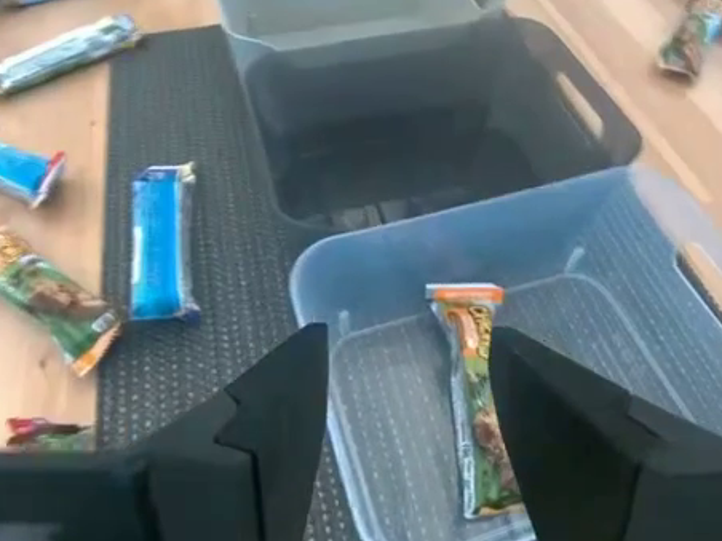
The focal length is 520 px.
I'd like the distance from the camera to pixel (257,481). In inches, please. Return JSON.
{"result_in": 2.4}
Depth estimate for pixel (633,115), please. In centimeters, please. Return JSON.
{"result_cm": 41.0}
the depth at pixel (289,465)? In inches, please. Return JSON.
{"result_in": 3.0}
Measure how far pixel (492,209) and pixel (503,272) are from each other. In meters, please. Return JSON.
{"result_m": 0.068}
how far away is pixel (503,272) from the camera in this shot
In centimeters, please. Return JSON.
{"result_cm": 31.0}
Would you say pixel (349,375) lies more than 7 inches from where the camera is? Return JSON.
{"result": true}
